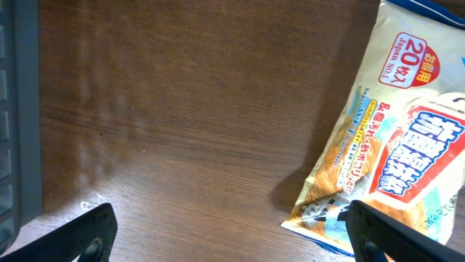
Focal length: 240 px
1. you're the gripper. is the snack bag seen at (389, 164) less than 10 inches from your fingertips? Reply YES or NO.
YES
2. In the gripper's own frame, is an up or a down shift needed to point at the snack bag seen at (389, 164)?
down
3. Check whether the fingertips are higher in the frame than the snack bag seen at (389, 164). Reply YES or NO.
NO
